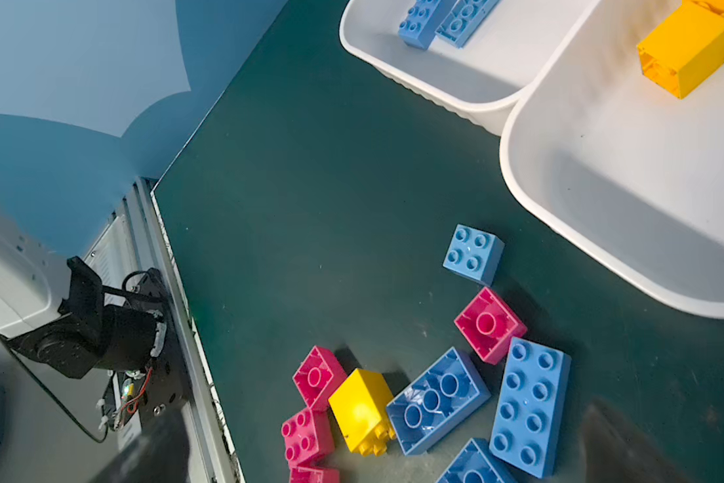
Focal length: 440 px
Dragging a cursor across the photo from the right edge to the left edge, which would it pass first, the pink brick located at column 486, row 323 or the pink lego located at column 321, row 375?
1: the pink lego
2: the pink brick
2

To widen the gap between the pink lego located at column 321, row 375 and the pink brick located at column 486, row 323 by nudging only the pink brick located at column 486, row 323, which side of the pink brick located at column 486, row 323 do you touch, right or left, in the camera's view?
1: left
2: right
1

